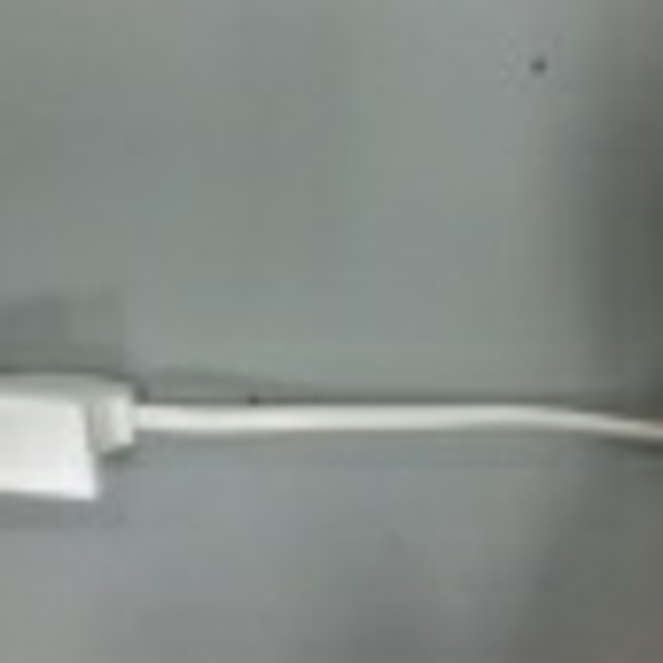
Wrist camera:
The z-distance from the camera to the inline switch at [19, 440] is 0.322 m.
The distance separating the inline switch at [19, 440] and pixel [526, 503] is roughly 0.150 m.
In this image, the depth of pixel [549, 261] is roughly 0.329 m.
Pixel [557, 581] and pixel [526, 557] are 0.013 m apart.
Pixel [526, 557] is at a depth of 0.364 m.
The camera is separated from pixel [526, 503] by 0.357 m.
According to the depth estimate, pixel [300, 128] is 0.317 m from the camera.
